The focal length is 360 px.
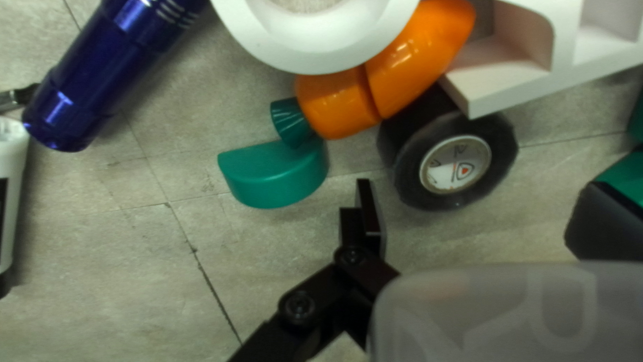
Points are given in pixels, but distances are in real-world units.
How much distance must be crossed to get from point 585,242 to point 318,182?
0.363 feet

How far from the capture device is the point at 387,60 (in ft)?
0.397

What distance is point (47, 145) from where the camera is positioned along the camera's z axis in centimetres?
13.3

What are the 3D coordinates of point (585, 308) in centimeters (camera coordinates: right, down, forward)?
(5.2, 2.5, 7.1)

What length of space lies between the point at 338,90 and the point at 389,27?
28 millimetres

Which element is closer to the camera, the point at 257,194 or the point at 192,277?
the point at 257,194

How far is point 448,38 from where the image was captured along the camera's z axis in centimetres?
12.4

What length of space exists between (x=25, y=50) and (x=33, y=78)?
0.035ft

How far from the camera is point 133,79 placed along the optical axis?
0.416 feet

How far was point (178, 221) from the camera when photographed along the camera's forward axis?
0.650 feet

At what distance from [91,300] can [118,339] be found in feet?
0.172

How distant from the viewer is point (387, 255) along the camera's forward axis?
9.52 inches

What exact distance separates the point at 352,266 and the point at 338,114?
0.055 meters

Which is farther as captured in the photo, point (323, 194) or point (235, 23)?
point (323, 194)

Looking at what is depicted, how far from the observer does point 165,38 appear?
11.7 centimetres

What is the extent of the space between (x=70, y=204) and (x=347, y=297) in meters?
0.158

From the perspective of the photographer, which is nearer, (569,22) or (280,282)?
(569,22)

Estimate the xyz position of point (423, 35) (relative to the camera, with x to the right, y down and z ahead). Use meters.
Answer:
(0.035, -0.049, 0.121)

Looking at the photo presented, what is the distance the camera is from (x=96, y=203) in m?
0.183

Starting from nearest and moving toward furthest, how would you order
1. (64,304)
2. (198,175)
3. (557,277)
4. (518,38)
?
(557,277) < (518,38) < (198,175) < (64,304)

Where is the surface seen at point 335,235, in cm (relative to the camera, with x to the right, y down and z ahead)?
(0.9, 3.4, 22.2)

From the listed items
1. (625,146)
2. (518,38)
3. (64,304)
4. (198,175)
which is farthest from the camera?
(64,304)

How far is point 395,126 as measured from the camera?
15.0 cm
